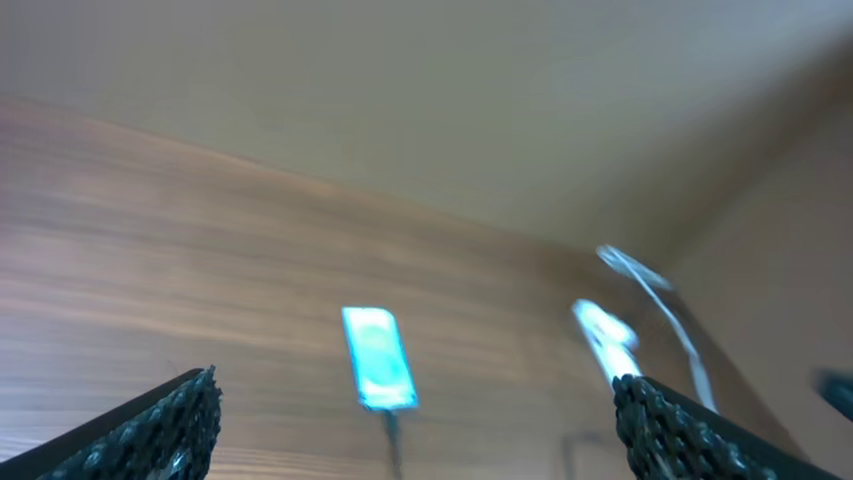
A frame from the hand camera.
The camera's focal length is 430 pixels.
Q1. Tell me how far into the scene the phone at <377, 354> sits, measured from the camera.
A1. It's roughly 55.4 centimeters from the lens.

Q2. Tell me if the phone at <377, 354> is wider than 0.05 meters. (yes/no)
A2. yes

